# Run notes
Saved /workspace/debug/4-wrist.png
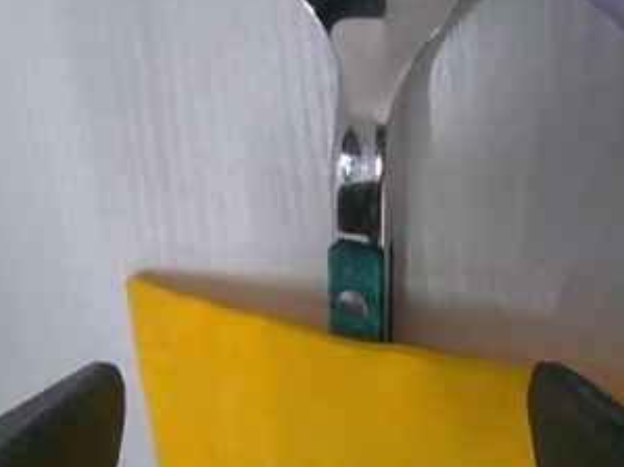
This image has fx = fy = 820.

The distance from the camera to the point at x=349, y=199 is 6.5 inches.
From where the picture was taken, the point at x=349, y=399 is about 7.2 inches away.
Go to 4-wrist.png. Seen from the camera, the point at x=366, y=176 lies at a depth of 6.4 inches.
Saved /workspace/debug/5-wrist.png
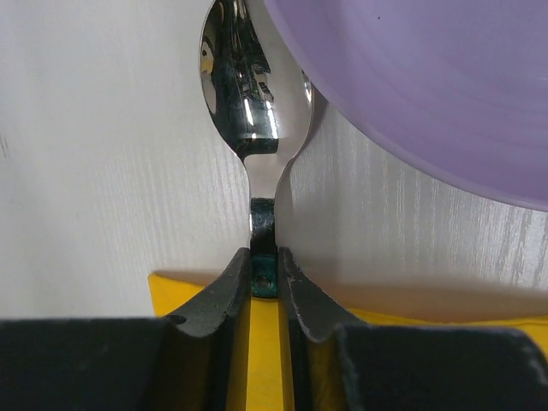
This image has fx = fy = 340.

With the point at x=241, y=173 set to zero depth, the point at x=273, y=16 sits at -2.0 inches.
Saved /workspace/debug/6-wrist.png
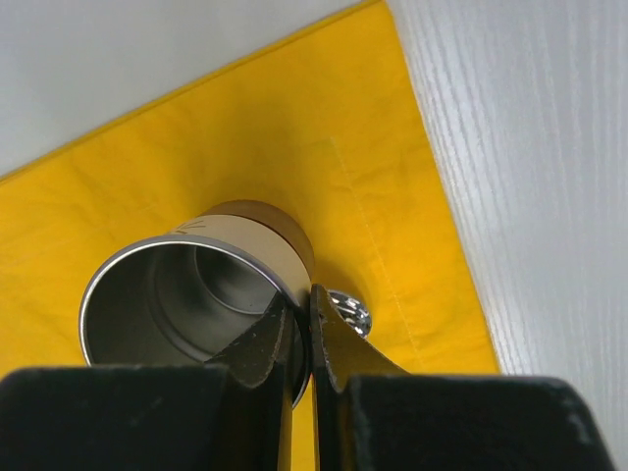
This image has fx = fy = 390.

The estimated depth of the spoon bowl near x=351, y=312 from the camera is 8.5 inches.
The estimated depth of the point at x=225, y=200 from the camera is 7.7 inches.
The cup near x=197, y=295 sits 7.3 inches from the camera.
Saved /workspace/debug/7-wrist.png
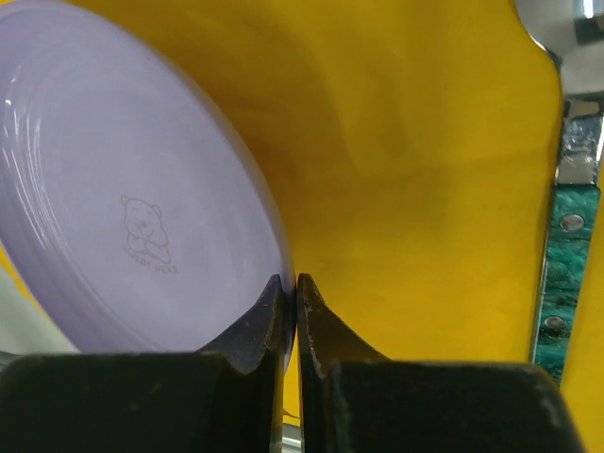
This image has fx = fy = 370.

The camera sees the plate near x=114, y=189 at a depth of 7.1 inches.
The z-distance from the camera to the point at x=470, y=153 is 5.1 inches.
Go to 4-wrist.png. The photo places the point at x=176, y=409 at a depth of 8.5 inches.
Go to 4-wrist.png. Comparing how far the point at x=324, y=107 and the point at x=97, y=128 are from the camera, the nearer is the point at x=324, y=107.
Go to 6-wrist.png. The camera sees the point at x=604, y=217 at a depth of 7.4 inches.
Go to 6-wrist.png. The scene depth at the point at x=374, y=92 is 6.6 inches.
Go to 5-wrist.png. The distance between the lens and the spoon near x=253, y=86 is 4.6 inches.
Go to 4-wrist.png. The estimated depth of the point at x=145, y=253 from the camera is 8.0 inches.
